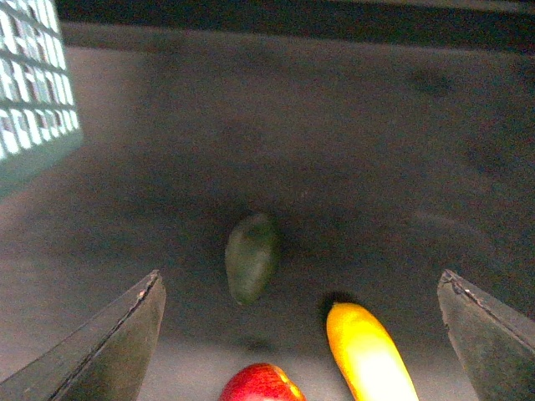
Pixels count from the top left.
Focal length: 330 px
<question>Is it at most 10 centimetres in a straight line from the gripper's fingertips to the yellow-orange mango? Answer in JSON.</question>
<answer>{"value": false}</answer>
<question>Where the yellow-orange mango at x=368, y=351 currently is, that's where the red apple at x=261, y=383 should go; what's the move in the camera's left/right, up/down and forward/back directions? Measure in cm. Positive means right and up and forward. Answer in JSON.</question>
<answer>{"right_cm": 8.9, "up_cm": 2.5, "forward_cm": 0.2}</answer>
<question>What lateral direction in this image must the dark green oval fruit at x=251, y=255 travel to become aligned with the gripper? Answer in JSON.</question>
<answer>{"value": "right"}</answer>
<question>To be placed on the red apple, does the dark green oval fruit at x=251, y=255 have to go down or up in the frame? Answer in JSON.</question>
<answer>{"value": "down"}</answer>
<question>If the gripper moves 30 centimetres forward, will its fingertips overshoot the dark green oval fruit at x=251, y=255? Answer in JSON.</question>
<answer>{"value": true}</answer>
